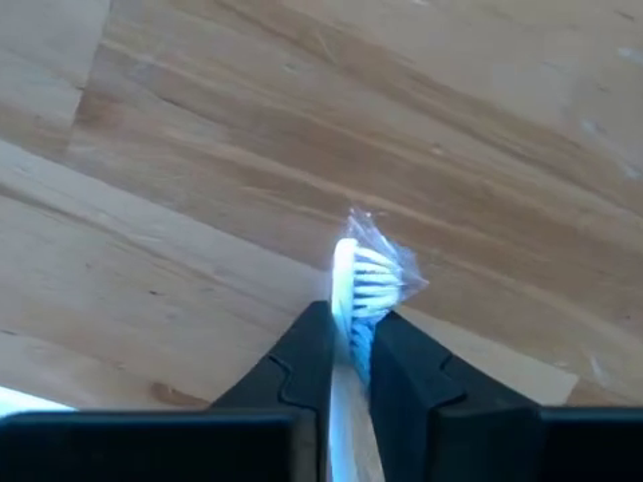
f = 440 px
The distance from the camera to the point at (x=612, y=150) is 103 millimetres.
The point at (x=219, y=190) lies at roughly 101 millimetres from the camera.
Relative to the camera, the point at (x=579, y=252) sits at a depth of 108 millimetres.
